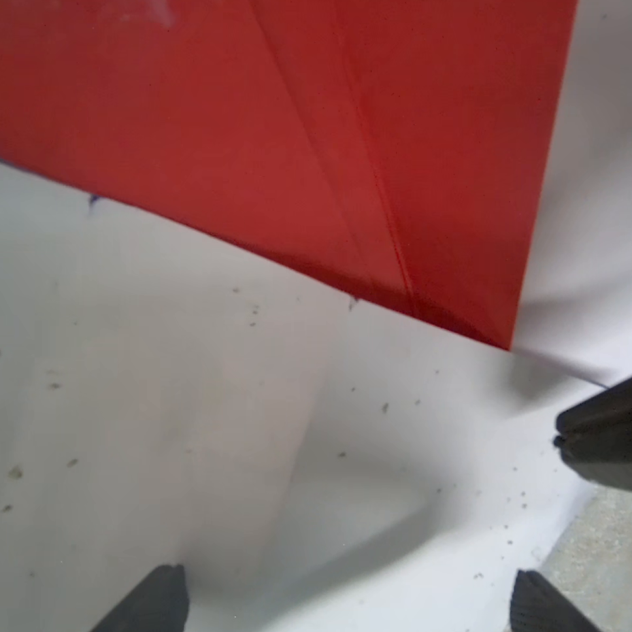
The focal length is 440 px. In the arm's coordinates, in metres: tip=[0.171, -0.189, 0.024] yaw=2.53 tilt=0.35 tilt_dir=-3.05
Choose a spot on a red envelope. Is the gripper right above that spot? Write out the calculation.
Red envelope: at (297, 83)
Spot straight below the gripper: (323, 531)
Error right in the image ≈ -0.005 m
Error up in the image ≈ 0.096 m
Image right, in the arm's axes = (cos(yaw), sin(yaw)) = (cos(2.53), sin(2.53)) = (-0.819, 0.574)
Image up, in the arm's axes = (-sin(yaw), cos(yaw)) = (-0.574, -0.819)
Move = error right × image right + error up × image up = -0.005 × (-0.819, 0.574) + 0.096 × (-0.574, -0.819) = (-0.051, -0.081) m
New position = tip + move = (0.171, -0.189) + (-0.051, -0.081) = (0.120, -0.270) m
Distance to move = √((-0.051)² + (-0.081)²) = 0.096 m
Lined up (within 0.02 m)? 0.096 ≥ 0.02, so no
